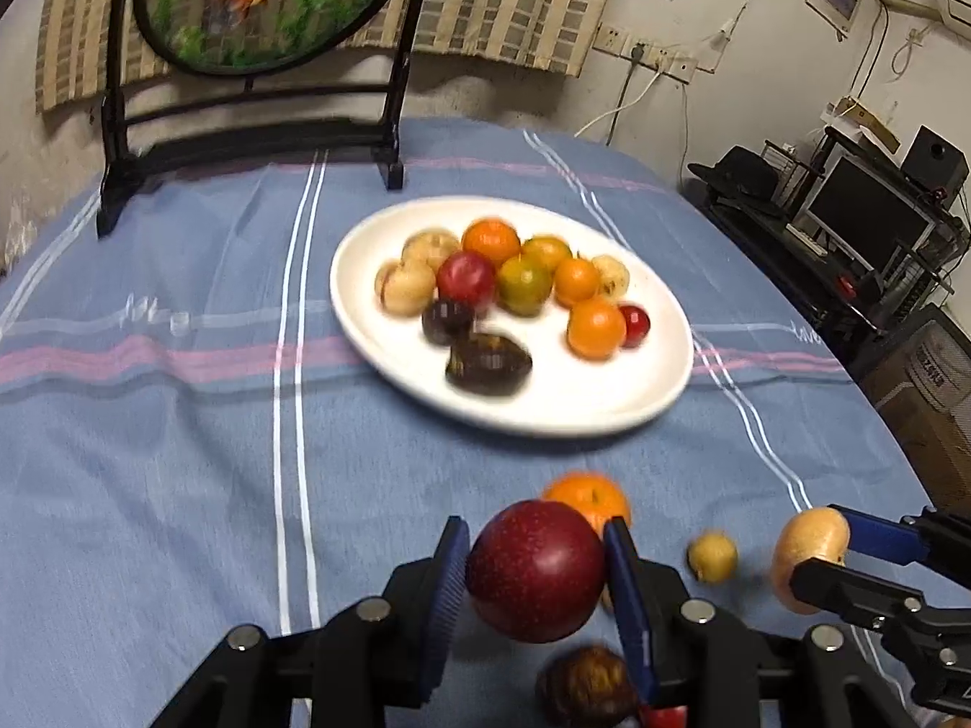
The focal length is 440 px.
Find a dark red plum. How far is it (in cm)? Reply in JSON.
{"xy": [534, 580], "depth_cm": 10.1}
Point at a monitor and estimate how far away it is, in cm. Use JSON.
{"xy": [873, 217], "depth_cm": 100.0}
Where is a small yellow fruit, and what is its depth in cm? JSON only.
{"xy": [712, 556], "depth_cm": 20.9}
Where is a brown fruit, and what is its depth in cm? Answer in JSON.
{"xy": [585, 688], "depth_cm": 15.0}
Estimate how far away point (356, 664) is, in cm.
6.1
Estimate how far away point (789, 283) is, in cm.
94.3
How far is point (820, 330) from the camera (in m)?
0.91
